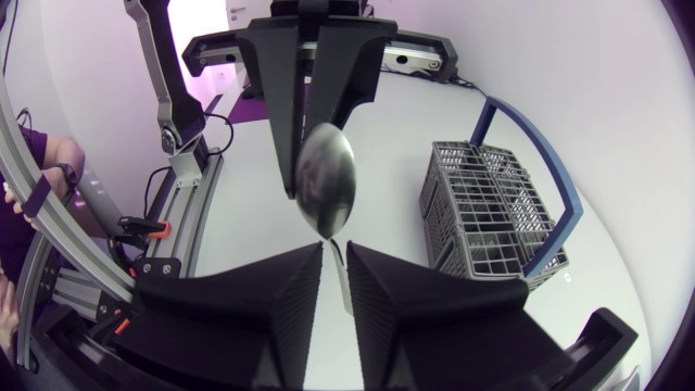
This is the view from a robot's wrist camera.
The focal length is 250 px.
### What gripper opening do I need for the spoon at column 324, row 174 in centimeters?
About 2.0 cm, judging by the image.

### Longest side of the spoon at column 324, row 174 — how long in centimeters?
That's around 4.1 cm.

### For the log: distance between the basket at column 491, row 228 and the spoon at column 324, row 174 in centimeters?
Just about 23.8 cm.

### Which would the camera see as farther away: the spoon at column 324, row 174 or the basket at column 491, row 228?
The basket is more distant.

